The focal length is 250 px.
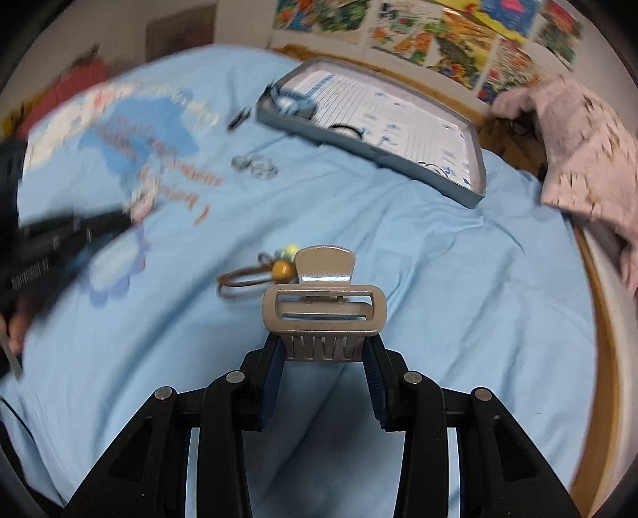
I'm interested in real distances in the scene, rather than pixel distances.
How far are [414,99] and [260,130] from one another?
31.8cm

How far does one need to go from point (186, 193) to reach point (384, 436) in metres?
0.26

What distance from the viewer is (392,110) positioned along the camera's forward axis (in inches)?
13.69

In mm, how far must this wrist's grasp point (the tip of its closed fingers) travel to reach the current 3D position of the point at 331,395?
48

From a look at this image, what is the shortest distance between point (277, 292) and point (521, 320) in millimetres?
204

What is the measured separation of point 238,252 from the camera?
0.17 meters

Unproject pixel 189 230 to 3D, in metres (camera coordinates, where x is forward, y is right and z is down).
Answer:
(0.175, -0.105, -0.031)

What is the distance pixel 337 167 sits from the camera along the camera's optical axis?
26.9 centimetres

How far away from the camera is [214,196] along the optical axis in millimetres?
210

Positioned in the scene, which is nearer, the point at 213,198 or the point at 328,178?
the point at 213,198

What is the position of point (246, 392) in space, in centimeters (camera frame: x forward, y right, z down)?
(7.5, -2.6, 4.3)

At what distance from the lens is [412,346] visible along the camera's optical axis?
6.41 inches

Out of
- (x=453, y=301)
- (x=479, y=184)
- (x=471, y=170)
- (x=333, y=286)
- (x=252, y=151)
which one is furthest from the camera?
(x=471, y=170)

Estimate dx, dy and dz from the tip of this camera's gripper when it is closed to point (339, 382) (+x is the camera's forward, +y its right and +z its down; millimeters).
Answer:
(20, 12, 38)

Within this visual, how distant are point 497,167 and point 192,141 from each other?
1.636ft

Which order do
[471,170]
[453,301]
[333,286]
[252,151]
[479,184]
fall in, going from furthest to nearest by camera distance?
[471,170] → [479,184] → [252,151] → [453,301] → [333,286]

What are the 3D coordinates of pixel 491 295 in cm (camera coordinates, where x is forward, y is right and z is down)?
(17.6, 14.8, 2.3)

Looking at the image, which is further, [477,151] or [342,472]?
[477,151]

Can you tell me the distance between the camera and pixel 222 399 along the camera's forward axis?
0.07 m

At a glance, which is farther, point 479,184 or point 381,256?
point 479,184

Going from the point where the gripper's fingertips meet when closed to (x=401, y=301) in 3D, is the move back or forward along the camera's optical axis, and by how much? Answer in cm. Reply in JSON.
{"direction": "forward", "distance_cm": 6.5}

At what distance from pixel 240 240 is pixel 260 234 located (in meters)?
0.02

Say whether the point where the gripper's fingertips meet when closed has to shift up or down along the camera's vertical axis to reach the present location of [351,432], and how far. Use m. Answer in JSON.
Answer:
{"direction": "down", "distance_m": 0.067}

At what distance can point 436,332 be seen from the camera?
167 millimetres

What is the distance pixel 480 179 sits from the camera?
29.6cm

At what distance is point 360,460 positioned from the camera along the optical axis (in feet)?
0.39

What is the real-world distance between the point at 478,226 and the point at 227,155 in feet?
1.01
